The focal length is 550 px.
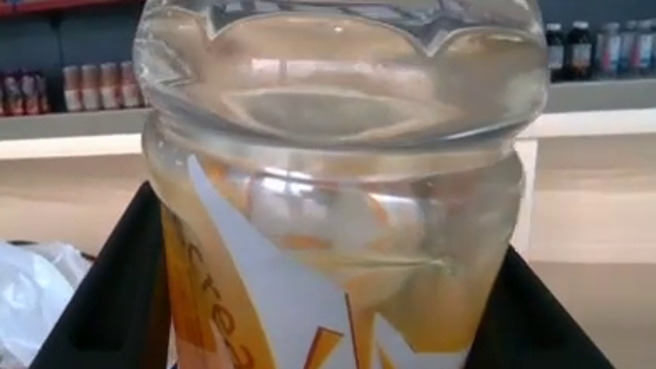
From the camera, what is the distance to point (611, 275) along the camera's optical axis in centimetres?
54.0

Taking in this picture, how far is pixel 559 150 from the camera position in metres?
0.528

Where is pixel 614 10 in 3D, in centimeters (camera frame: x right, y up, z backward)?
(91.6, 56.0, -192.1)

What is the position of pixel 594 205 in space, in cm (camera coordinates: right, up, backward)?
(24.1, -2.0, -53.7)

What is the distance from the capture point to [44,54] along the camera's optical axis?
1.878m

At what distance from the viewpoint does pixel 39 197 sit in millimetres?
606

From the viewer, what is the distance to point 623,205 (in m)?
0.531

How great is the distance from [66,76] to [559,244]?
1.788 metres

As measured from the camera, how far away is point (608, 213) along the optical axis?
1.759 feet

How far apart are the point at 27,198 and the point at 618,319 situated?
61.3cm

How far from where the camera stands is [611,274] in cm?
54.3

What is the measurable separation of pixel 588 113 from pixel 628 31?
1557 millimetres

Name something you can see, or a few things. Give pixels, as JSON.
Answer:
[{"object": "drink bottle", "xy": [336, 155]}]

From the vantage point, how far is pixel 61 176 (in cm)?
59.2

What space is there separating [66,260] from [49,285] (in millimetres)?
26
